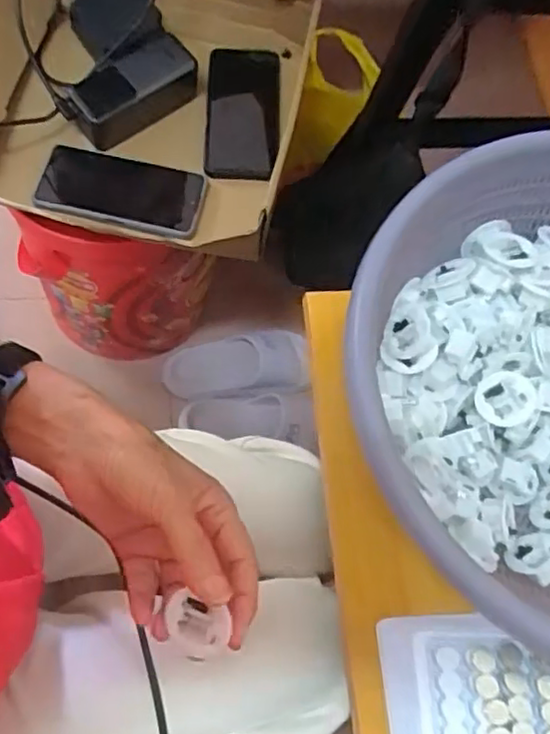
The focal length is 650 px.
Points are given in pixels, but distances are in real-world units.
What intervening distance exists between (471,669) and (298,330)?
671 millimetres

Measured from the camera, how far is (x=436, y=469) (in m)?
0.39

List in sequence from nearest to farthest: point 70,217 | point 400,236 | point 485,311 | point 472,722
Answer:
point 472,722 < point 400,236 < point 485,311 < point 70,217

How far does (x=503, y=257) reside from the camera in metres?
0.41

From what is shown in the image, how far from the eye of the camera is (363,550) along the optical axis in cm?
45.1

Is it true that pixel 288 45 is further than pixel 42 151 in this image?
Yes

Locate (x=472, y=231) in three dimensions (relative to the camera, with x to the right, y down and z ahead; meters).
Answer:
(0.121, -0.087, 0.430)

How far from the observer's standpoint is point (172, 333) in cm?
89.1

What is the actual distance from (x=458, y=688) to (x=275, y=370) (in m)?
0.62

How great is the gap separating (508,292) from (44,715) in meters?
0.39

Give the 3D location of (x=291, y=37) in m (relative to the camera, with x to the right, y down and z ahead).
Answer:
(0.014, -0.364, 0.713)

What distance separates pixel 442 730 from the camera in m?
0.34

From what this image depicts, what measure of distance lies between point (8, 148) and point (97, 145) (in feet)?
0.29

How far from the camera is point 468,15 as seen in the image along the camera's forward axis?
2.035 ft

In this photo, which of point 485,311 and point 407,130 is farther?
point 407,130

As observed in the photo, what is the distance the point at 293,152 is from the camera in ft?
2.94

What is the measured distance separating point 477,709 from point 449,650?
0.03 m

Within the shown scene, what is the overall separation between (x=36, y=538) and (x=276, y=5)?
0.58 meters

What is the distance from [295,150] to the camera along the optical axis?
895mm

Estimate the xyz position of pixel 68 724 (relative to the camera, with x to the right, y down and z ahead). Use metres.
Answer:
(-0.131, 0.222, 0.394)

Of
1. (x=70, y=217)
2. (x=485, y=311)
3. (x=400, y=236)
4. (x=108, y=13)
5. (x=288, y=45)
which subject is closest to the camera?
(x=400, y=236)

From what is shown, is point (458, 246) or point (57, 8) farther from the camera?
point (57, 8)

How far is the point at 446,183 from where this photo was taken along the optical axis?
38.0 cm
